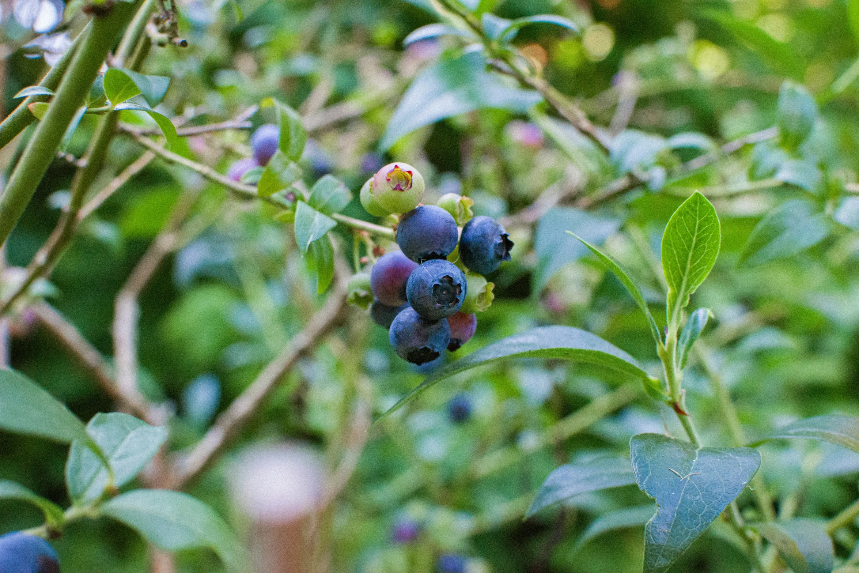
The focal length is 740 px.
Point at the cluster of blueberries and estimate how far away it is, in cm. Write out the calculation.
Pixel: (428, 266)
Endpoints: (413, 168), (439, 357)
Apparent size = √((439 - 413)² + (357 - 168)²) = 191 px
True size ≈ 4.3 cm
Depth = focal length × true size / apparent size = 740 × 4.3 / 191 = 16.7 cm
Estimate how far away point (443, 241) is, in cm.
16.3
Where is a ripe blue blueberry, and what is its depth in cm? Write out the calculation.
Pixel: (427, 233)
Endpoints: (397, 237), (457, 230)
Apparent size = √((457 - 397)² + (237 - 230)²) = 60 px
True size ≈ 1.3 cm
Depth = focal length × true size / apparent size = 740 × 1.3 / 60 = 16.0 cm
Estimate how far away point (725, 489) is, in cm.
14.9
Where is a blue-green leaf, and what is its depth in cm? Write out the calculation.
Pixel: (537, 350)
Endpoints: (382, 414), (632, 357)
Apparent size = √((632 - 382)² + (414 - 357)²) = 256 px
True size ≈ 5.9 cm
Depth = focal length × true size / apparent size = 740 × 5.9 / 256 = 17.1 cm
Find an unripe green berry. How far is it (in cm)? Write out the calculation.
Pixel: (398, 187)
Endpoints: (373, 185), (423, 191)
Apparent size = √((423 - 373)² + (191 - 185)²) = 50 px
True size ≈ 1.1 cm
Depth = focal length × true size / apparent size = 740 × 1.1 / 50 = 16.3 cm
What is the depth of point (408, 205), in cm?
16.5
